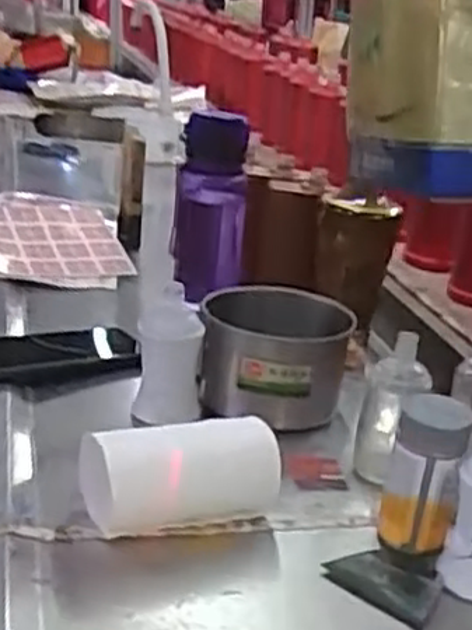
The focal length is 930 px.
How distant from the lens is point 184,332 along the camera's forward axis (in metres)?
0.806

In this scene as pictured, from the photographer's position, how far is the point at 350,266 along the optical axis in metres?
1.016

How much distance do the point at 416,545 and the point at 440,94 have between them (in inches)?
12.56

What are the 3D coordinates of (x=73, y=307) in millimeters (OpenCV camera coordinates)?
(-189, -7, 1117)

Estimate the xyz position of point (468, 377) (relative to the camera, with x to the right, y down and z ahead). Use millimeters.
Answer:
(192, 51, 754)

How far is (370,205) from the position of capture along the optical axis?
3.232 feet

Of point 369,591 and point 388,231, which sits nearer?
point 369,591

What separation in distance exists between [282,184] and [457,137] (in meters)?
0.618

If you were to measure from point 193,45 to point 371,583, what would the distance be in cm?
224.7

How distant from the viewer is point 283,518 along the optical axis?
0.687 metres

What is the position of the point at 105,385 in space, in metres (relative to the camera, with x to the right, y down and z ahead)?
(-0.121, 0.067, 0.882)

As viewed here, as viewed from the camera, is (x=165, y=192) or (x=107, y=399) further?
(x=165, y=192)

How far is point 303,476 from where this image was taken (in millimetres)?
756

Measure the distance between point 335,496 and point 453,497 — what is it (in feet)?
0.423

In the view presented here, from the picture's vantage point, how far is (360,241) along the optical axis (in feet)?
3.332

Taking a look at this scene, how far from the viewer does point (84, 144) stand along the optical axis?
1914 millimetres

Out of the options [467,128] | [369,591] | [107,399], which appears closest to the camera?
[467,128]

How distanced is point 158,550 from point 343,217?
0.485 m

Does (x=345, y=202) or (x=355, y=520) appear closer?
(x=355, y=520)

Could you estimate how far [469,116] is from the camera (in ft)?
1.650

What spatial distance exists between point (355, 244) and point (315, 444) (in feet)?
0.923

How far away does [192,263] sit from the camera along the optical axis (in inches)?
42.14

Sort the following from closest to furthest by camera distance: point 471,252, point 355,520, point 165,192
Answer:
point 355,520
point 471,252
point 165,192
